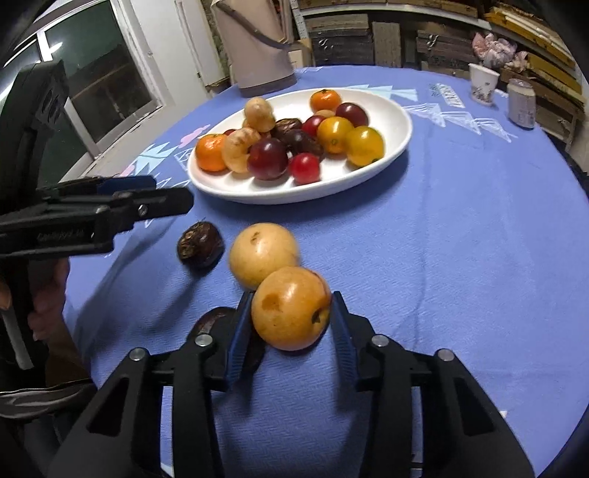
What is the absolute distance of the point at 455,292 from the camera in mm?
115

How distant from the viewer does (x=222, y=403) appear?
0.106m

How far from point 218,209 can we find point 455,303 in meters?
0.218

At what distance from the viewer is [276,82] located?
46.1 centimetres

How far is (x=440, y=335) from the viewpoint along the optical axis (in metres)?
0.103

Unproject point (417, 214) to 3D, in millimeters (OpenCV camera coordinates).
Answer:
(101, -22, 160)

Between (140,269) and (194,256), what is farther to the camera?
(140,269)

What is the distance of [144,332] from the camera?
0.147m

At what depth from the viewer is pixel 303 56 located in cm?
104.6

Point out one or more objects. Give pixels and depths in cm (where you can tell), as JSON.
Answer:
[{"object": "can", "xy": [520, 104]}, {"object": "white plate", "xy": [399, 121], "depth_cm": 20.2}, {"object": "dark brown fruit", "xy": [200, 244], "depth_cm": 16.3}, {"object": "paper cup", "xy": [482, 83]}, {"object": "beige thermos jug", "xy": [254, 40]}, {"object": "yellow-orange fruit", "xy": [290, 307], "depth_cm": 9.6}]

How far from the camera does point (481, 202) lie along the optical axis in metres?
0.149

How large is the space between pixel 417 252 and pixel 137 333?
230 millimetres

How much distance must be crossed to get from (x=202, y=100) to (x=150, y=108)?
0.385 meters

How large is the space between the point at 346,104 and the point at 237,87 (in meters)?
0.583

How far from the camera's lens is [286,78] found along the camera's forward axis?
0.466 metres

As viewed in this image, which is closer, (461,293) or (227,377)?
(227,377)

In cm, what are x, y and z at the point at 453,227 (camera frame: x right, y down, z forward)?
(12.7, -1.1, 14.3)

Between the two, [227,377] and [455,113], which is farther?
[455,113]
